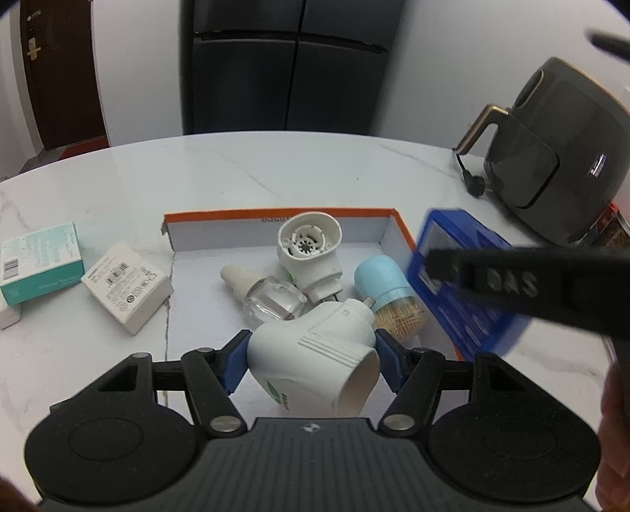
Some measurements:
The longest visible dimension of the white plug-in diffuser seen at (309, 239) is 0.07 m.
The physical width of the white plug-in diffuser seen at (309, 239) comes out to 0.05 m.
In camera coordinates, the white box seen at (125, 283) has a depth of 0.21 m.
